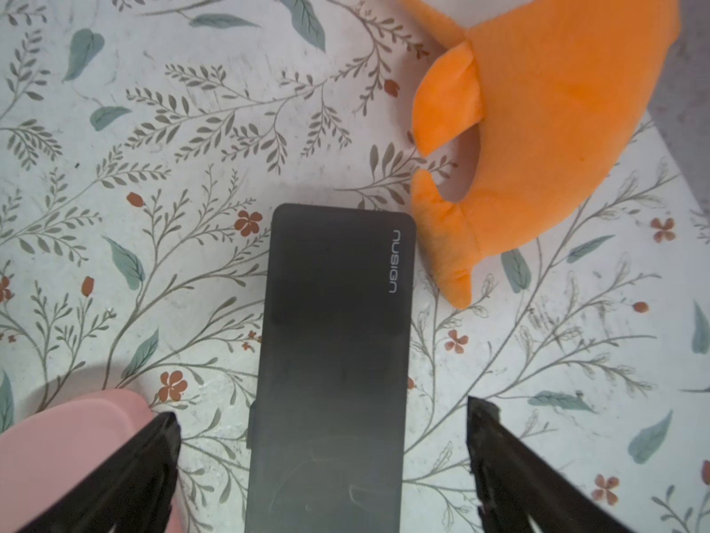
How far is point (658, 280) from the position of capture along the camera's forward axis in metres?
0.18

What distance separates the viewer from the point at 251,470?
131mm

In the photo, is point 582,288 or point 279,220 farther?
point 582,288

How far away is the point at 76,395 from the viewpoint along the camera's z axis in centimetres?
14.5

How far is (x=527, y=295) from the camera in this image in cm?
17.4

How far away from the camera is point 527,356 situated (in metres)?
0.17

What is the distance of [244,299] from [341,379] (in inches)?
2.59

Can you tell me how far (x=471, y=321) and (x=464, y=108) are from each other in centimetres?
10.1

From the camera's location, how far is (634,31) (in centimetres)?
11.3

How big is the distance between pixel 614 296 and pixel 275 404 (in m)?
0.19

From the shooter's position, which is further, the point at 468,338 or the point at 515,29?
the point at 468,338

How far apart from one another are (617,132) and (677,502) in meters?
0.18

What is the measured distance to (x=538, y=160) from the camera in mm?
132

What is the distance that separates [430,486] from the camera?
0.16 metres

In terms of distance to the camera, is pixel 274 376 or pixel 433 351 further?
pixel 433 351

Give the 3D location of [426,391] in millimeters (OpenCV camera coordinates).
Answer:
(37, 63, 166)

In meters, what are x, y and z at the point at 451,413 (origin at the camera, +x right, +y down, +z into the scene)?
(0.050, 0.073, 0.167)

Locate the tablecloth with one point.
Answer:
(132,138)
